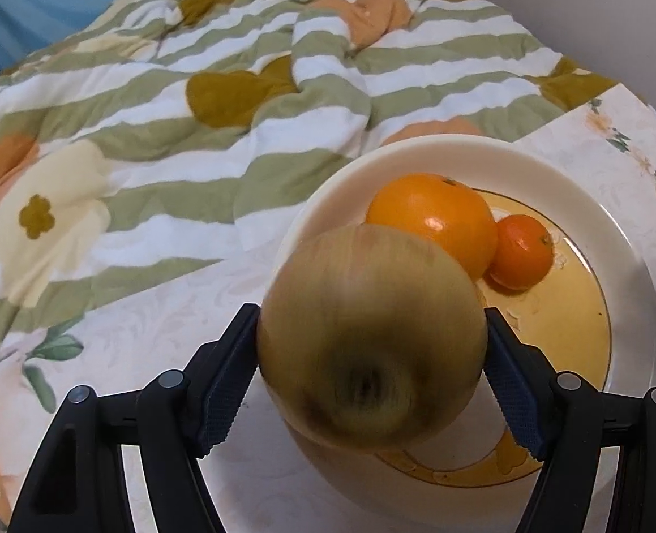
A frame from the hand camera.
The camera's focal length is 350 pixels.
what is distance between the mandarin near (524, 250) and the cream plate near (629, 258)
Round it.
Just about 3 inches.
Compute the depth of the cream plate near (629, 258) in camera coordinates. Round it.
That's 6 inches.
What's the camera's distance to pixel (643, 409)? Round it.
2 inches from the camera.
Is distance camera to the big yellow-brown pear near (371, 337) smaller than 4 inches? Answer yes or no.
yes
Pixel (121, 140) — depth? Round it.
That's 17 inches.
Would you say the mandarin near (524, 250) or pixel (654, 86) is farther from the camera?
Pixel (654, 86) is the farther one.
